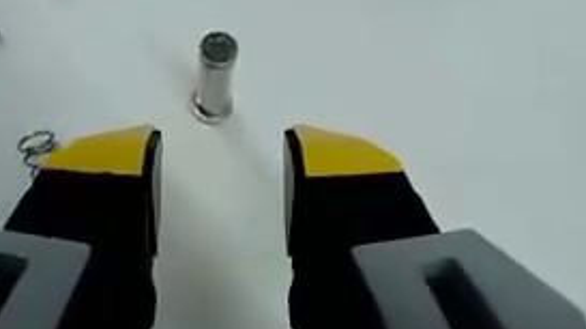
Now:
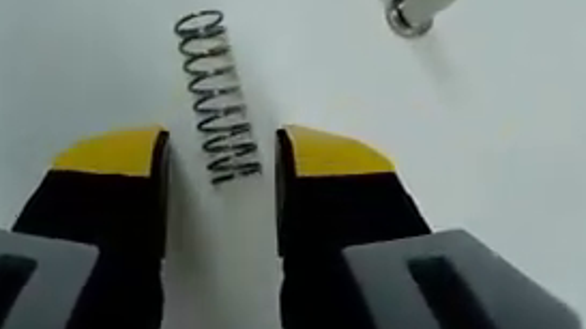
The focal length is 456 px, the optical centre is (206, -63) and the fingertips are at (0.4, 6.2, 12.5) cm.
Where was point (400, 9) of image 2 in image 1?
[198, 103]
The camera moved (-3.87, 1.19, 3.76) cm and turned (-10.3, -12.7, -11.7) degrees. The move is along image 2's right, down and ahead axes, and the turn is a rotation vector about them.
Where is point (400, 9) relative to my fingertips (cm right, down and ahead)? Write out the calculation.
Match in image 1: (198, 103)
Lens distortion: too large to triangulate
Depth by eye ~ 13.9 cm
Right of the camera ~ 6.3 cm
Down from the camera ~ 2.4 cm
Offset = (right, down, depth) - fingertips = (6.3, 2.4, 13.9) - (0.4, 6.2, 12.5) = (5.9, -3.8, 1.4) cm
Would closing now pinch that exact spot? no
